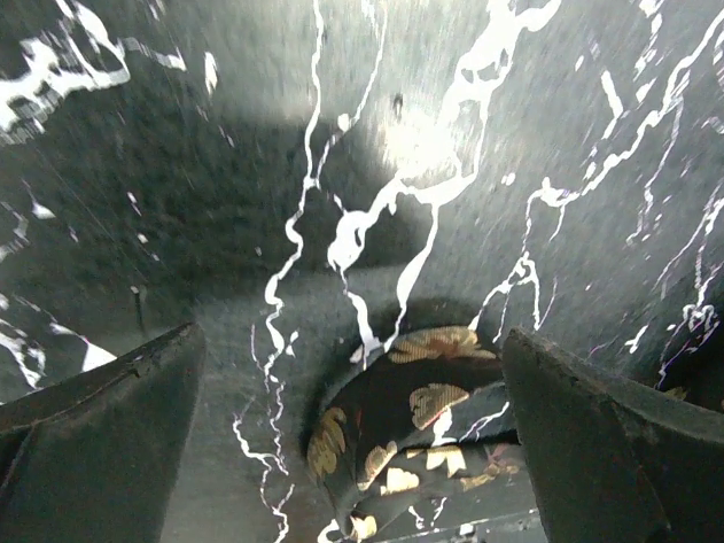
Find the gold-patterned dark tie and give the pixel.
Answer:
[411, 420]

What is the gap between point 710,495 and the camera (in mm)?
61

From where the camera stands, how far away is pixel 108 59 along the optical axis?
114 mm

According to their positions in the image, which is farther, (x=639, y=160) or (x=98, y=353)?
(x=639, y=160)

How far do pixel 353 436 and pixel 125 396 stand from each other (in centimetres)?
9.4

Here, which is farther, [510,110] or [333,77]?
[510,110]

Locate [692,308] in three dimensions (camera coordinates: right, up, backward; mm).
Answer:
(158, -18, -235)

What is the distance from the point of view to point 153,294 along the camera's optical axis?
14.9 centimetres

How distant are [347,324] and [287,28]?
9.7 centimetres

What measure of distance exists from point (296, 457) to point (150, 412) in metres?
0.111

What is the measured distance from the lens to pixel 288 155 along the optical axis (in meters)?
0.139

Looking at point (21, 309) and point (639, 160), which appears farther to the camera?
point (639, 160)

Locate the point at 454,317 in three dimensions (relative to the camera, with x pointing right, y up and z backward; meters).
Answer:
(0.036, -0.018, -0.192)

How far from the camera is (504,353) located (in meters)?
0.148

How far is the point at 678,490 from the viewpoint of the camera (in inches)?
2.65

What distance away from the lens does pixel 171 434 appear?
12.1 cm

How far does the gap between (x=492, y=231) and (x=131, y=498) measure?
0.439 ft

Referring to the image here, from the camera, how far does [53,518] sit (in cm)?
7.5
